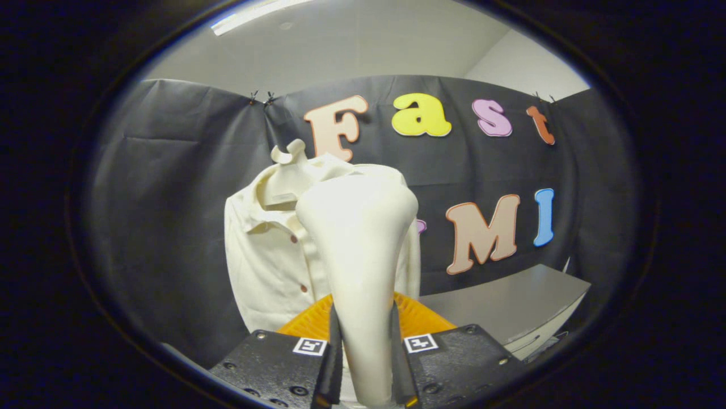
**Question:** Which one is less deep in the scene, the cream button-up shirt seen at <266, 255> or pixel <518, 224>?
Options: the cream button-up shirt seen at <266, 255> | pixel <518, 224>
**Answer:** the cream button-up shirt seen at <266, 255>

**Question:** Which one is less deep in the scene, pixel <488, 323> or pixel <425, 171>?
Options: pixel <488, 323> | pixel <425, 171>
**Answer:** pixel <488, 323>

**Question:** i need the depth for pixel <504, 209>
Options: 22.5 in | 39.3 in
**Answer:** 22.5 in

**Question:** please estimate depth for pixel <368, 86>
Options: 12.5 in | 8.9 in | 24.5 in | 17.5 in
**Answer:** 24.5 in

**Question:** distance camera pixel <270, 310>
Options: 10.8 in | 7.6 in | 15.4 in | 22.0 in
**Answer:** 10.8 in

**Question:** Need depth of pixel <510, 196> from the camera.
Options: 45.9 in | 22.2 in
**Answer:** 22.2 in

